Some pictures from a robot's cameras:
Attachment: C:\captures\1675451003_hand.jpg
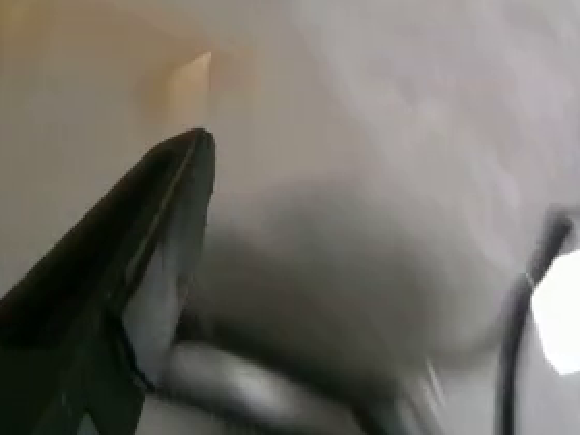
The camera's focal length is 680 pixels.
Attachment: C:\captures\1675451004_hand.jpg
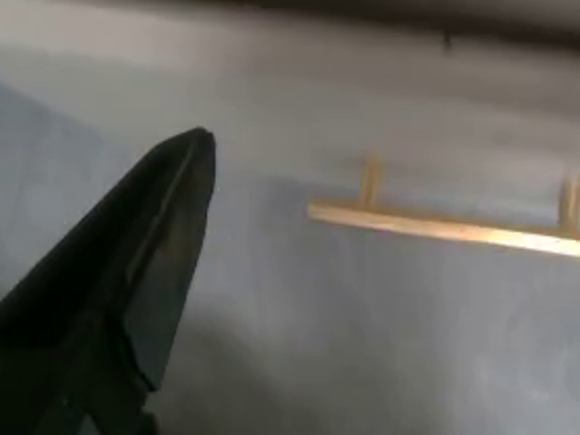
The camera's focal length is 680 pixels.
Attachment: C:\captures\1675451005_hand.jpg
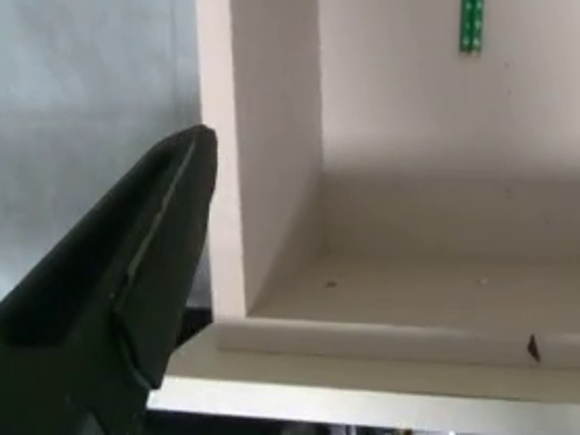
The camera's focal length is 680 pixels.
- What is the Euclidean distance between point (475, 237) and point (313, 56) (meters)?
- Approximately 0.160 m
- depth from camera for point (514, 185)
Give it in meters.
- Approximately 0.423 m
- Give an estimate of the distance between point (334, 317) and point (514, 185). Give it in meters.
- Approximately 0.160 m
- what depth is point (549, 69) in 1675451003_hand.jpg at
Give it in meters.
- Approximately 0.723 m
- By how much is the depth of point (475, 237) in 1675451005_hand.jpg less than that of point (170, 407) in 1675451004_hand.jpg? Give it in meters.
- 0.347 m
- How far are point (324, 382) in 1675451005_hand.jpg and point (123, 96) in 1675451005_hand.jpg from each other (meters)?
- Approximately 0.683 m
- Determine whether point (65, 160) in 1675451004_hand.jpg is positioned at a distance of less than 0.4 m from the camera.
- No
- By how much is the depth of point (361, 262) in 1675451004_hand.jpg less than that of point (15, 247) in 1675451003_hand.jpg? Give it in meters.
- 0.174 m
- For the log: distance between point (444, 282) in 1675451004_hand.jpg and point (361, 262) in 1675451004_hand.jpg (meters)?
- Approximately 0.090 m
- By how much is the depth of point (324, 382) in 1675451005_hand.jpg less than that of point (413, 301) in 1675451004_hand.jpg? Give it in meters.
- 0.387 m
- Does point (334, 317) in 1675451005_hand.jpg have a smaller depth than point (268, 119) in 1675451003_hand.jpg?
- Yes
